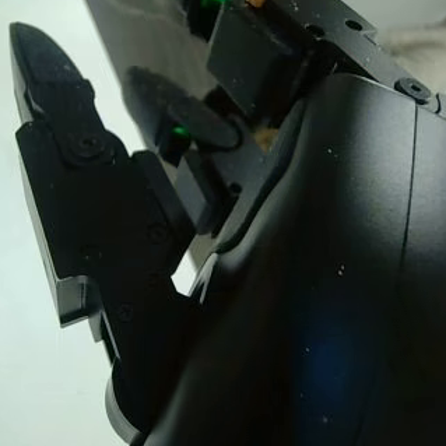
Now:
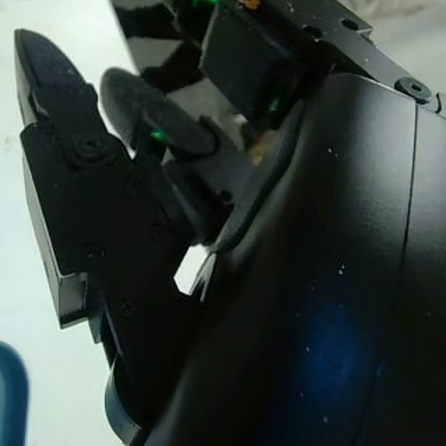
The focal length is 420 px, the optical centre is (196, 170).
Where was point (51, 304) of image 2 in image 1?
[8, 310]
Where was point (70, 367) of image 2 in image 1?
[30, 374]
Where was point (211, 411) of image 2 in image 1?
on the gripper
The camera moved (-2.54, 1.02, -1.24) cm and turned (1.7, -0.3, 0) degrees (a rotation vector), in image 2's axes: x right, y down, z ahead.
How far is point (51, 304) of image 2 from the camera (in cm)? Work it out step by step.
In image 1: (8, 310)
Lens distortion: small
With the camera's turn undone = (8, 310) rotated by (-1.7, 0.3, 0) degrees = (9, 324)
Parallax in x = 9 − 51 = -42 px
Pixels from centre = 9 − 196 = -187 px
Depth = (focal length × move right − pixels from centre × move ahead) ÷ parallax = (420 × (-2.54) − (-187) × (-1.24)) ÷ (-42) = (-1066.8 − 231.88) ÷ (-42) = -1298.68 ÷ (-42) = 30.9 cm
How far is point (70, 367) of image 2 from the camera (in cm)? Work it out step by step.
In image 1: (30, 374)
Lens distortion: small
With the camera's turn undone = (30, 374) rotated by (-1.7, 0.3, 0) degrees = (30, 389)
Parallax in x = 30 − 70 = -40 px
Pixels from centre = 30 − 196 = -166 px
Depth = (focal length × move right − pixels from centre × move ahead) ÷ parallax = (420 × (-2.54) − (-166) × (-1.24)) ÷ (-40) = (-1066.8 − 205.84) ÷ (-40) = -1272.64 ÷ (-40) = 31.8 cm
